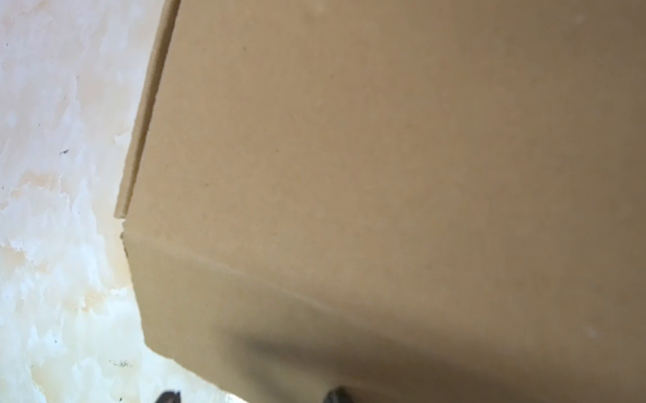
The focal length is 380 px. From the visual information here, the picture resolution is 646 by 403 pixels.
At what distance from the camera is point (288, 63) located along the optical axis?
0.10 meters

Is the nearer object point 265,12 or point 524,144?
point 524,144

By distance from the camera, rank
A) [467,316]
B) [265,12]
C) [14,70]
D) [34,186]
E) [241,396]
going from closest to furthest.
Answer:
[467,316] → [265,12] → [241,396] → [34,186] → [14,70]

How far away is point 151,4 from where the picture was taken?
199 millimetres

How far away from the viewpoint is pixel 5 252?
22.7 centimetres

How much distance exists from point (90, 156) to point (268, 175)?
16.5cm

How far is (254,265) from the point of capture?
3.69 inches

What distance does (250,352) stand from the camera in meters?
0.11

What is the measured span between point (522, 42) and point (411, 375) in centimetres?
6.7

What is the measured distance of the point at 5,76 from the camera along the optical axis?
0.859 feet

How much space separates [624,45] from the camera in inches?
3.04

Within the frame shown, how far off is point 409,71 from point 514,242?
39 mm

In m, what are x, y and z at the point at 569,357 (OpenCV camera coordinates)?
(0.040, 0.025, 0.074)

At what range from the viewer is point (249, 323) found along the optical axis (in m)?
0.10

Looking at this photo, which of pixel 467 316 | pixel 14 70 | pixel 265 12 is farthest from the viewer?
pixel 14 70

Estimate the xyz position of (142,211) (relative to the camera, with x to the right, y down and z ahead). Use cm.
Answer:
(-5.6, 0.3, 10.8)

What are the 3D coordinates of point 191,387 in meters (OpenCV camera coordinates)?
(-0.057, 0.074, 0.154)

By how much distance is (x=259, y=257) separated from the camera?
9.3 centimetres

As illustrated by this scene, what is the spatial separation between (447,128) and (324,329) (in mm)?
49

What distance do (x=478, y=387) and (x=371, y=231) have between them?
0.03 metres

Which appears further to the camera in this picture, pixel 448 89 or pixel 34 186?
pixel 34 186

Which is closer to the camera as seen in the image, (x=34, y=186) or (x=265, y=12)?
(x=265, y=12)
